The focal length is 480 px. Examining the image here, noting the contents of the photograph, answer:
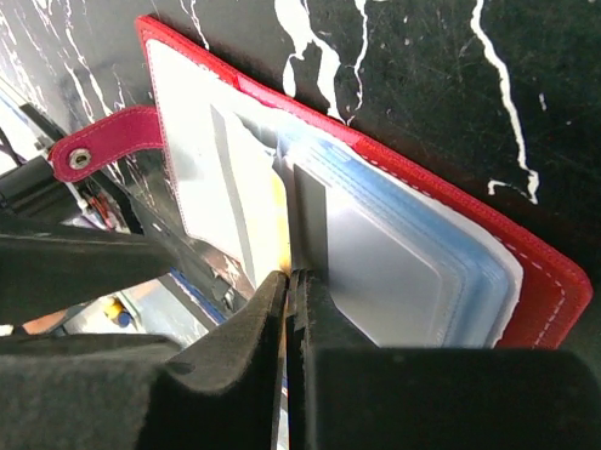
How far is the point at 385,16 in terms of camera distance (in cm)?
8.9

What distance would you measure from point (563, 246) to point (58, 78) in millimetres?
310

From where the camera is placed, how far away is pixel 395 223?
0.104 metres

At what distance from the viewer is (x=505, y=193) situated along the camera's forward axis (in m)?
0.091

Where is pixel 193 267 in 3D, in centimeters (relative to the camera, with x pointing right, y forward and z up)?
(-7.2, 32.8, -2.9)

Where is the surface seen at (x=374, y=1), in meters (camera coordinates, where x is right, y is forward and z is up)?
(0.014, 0.089, 0.042)

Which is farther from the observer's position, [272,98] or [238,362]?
[272,98]

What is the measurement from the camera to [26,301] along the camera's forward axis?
163 millimetres

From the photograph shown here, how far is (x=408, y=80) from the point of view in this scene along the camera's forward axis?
93 mm

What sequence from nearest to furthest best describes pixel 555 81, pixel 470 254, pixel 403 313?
pixel 555 81 → pixel 470 254 → pixel 403 313

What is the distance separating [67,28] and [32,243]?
141 mm

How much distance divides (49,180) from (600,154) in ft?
1.358

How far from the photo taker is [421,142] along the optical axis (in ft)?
0.328

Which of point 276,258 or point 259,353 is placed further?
point 276,258

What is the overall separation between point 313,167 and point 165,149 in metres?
0.094

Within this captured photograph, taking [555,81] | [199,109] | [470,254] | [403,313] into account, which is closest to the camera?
[555,81]

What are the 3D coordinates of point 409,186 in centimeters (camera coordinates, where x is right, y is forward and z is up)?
(2.4, 10.5, 0.9)

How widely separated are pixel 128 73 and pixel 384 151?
0.143 m

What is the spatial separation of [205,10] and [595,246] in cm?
11.4

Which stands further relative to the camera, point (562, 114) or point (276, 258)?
point (276, 258)

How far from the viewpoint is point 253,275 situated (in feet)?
0.638

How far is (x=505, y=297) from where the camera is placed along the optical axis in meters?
0.092

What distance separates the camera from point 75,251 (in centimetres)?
14.9
